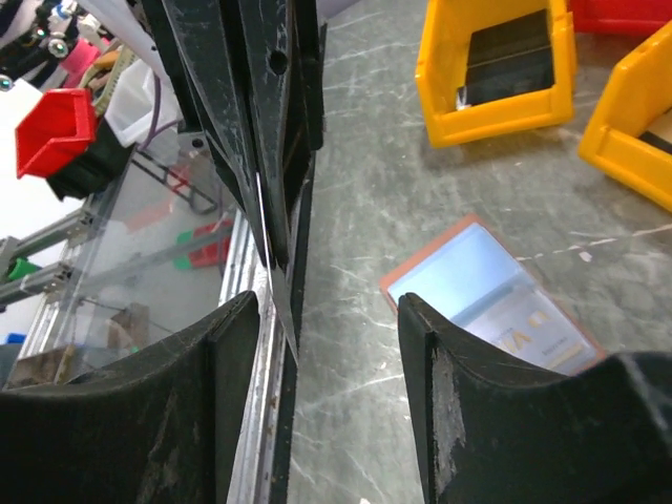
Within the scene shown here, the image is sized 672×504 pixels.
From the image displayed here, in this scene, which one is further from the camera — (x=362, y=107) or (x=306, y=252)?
(x=362, y=107)

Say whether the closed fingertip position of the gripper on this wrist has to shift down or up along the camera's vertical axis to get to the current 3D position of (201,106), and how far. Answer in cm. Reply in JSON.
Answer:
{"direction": "up", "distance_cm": 8.3}

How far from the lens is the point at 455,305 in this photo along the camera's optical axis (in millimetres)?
323

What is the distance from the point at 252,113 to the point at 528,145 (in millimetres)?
286

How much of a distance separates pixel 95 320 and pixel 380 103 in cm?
53.4

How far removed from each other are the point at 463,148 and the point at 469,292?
15.7 centimetres

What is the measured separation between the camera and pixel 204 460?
0.070 meters

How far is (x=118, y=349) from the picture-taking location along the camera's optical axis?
0.564m

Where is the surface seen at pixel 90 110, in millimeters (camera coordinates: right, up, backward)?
(-484, 264, -781)

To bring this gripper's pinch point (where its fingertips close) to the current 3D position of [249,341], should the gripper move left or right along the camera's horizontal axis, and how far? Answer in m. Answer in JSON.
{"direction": "left", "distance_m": 0.021}

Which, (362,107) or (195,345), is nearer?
(195,345)

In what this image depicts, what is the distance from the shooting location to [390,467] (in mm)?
301

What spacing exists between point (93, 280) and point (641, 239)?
763 mm

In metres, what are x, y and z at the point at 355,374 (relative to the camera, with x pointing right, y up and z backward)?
(0.010, -0.107, -0.354)

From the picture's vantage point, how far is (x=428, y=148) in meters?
0.428

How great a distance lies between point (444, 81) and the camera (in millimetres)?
403

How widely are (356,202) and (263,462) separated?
0.267 meters

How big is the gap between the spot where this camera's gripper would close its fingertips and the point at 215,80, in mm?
96

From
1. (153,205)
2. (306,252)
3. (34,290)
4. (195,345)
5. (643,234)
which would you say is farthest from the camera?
(34,290)

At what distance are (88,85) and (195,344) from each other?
1.116 metres

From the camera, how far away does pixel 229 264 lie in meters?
0.508

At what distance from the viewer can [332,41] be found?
0.636 metres

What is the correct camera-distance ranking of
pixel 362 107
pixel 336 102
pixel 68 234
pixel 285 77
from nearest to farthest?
pixel 285 77
pixel 362 107
pixel 336 102
pixel 68 234

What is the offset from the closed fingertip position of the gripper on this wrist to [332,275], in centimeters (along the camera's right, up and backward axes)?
(-0.9, -1.0, -26.9)

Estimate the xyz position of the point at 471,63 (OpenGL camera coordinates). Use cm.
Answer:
(13.5, 19.6, -43.3)

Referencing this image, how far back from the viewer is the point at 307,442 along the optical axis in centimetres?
34.8
